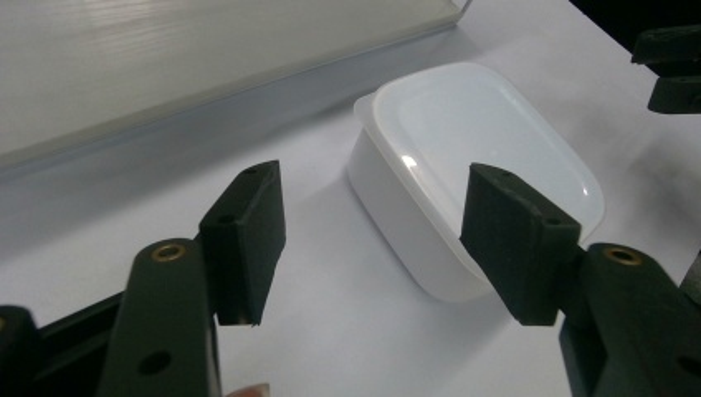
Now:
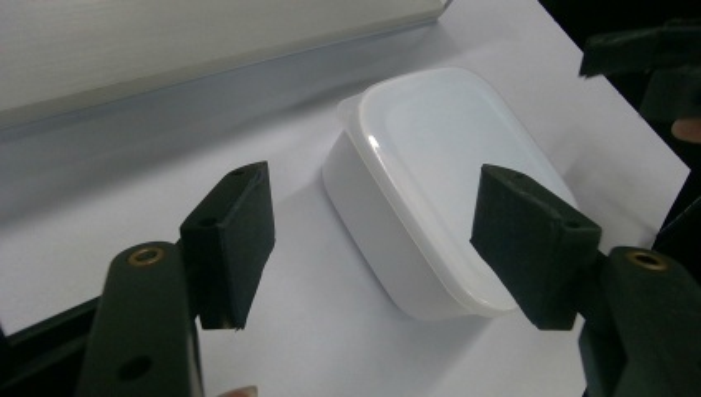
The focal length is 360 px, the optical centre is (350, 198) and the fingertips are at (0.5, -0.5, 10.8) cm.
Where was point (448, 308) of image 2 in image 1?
[474, 287]
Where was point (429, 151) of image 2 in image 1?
[444, 142]
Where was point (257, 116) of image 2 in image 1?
[287, 122]
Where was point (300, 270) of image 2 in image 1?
[330, 261]
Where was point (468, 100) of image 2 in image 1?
[482, 92]
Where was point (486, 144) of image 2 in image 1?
[502, 134]
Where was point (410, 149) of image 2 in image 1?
[425, 141]
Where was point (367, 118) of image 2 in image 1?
[382, 114]
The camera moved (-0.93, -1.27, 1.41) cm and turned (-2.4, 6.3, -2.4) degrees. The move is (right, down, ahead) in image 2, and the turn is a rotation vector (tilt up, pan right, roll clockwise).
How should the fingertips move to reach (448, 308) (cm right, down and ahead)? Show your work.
Same point in image 1: (474, 287)
Lens distortion: small
Corrected for the turn = (474, 287) rotated by (2.4, -6.3, 2.4) degrees = (427, 273)
Disparity in y = 273 - 308 = -35 px
Pixels from centre = 273 - 198 = 75 px
Depth = (focal length * move down - pixels from centre * move ahead) / disparity = (360 * (-1.27) - 75 * 1.41) / (-35) = (-457.2 - 105.75) / (-35) = -562.95 / (-35) = 16.1 cm
Right of the camera = (x - centre x) * depth / focal length = (448 - 350) * 16.1 / 360 = 4.4 cm
Down from the camera = (y - centre y) * depth / focal length = (308 - 198) * 16.1 / 360 = 4.9 cm
Offset = (right, down, depth) - fingertips = (4.4, 4.9, 16.1) - (0.5, -0.5, 10.8) = (3.9, 5.4, 5.3) cm
Would closing now pinch that exact spot? no
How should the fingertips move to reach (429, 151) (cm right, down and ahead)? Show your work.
Same point in image 1: (444, 142)
Lens distortion: small
Corrected for the turn = (444, 142) rotated by (2.4, -6.3, 2.4) degrees = (406, 131)
Disparity in x = 406 - 429 = -23 px
Pixels from centre = 406 - 350 = 56 px
Depth = (focal length * move right - pixels from centre * move ahead) / disparity = (360 * (-0.93) - 56 * 1.41) / (-23) = (-334.8 - 78.96) / (-23) = -413.76 / (-23) = 18.0 cm
Right of the camera = (x - centre x) * depth / focal length = (429 - 350) * 18.0 / 360 = 4.0 cm
Down from the camera = (y - centre y) * depth / focal length = (151 - 198) * 18.0 / 360 = -2.4 cm
Offset = (right, down, depth) - fingertips = (4.0, -2.4, 18.0) - (0.5, -0.5, 10.8) = (3.5, -1.9, 7.2) cm
Would closing now pinch that exact spot? no
